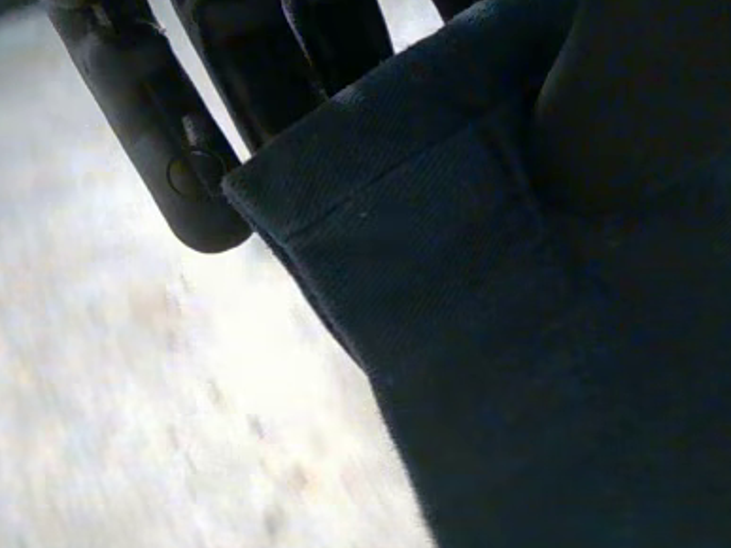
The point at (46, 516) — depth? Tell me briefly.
Around 608 mm.
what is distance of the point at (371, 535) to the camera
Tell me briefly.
554 mm.
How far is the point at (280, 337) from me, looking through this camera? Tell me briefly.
Approximately 678 mm.
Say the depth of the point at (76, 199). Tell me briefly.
Close to 849 mm.
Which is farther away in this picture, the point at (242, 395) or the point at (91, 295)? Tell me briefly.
Probably the point at (91, 295).
